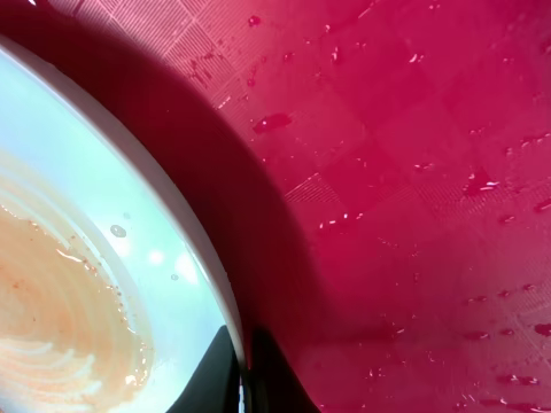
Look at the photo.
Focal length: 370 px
(1) Estimate the camera's range to pixel <432, 49>. Use a full sentence.
Solution: Measured from the camera, pixel <432, 49> is 6.4 centimeters away.
(2) How far apart, point to point, are pixel <372, 281> and pixel <76, 318>? Use a full sentence.
Solution: Measured point to point, pixel <372, 281> and pixel <76, 318> are 8.3 centimeters apart.
(3) Judging from the image, how far is pixel <180, 90> from pixel <432, 49>? Use a full sentence.
Solution: distance from pixel <180, 90> to pixel <432, 49> is roughly 4.7 centimeters
